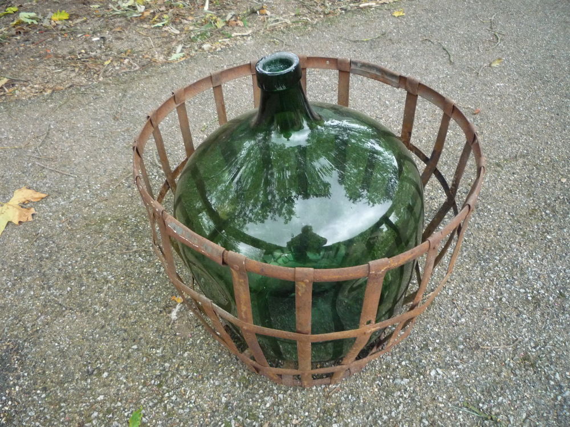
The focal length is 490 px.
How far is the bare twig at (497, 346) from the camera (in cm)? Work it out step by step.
Endpoints: (479, 348), (520, 340)
Real span ≈ 9.1 cm
Span in the image = √((520 - 479)² + (348 - 340)²) = 42 px
Depth = focal length × real span / span in the image = 490 × 9.1 / 42 = 106.2 cm
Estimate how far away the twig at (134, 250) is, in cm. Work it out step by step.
Endpoints: (119, 252), (152, 250)
Real span ≈ 8.7 cm
Span in the image = √((152 - 119)² + (252 - 250)²) = 33 px
Depth = focal length × real span / span in the image = 490 × 8.7 / 33 = 129.2 cm
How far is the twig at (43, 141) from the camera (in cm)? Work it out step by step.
Endpoints: (50, 124), (38, 153)
Real span ≈ 10.5 cm
Span in the image = √((50 - 38)² + (153 - 124)²) = 31 px
Depth = focal length × real span / span in the image = 490 × 10.5 / 31 = 166.0 cm
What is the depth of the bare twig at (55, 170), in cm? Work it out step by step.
Endpoints: (34, 163), (74, 177)
Real span ≈ 13.3 cm
Span in the image = √((74 - 34)² + (177 - 163)²) = 42 px
Depth = focal length × real span / span in the image = 490 × 13.3 / 42 = 155.2 cm
